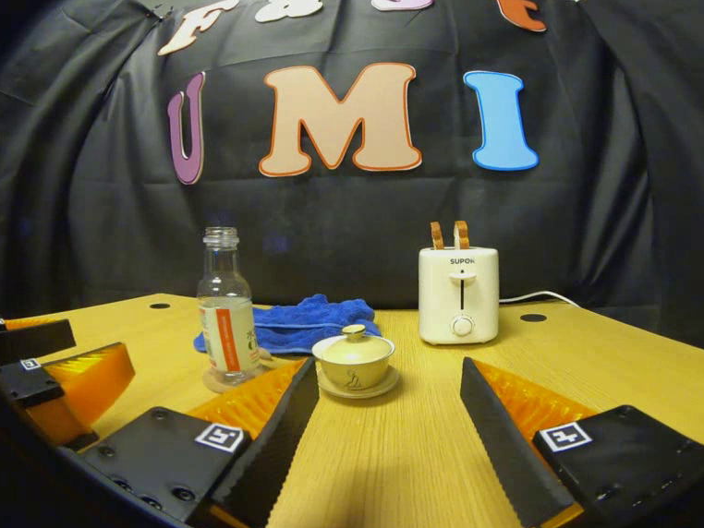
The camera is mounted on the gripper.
The distance between the lens and the bottle is 10.6 inches.
The width of the white toaster is 4.9 inches.
Looking through the camera, the blue cloth is about 16.7 inches away.
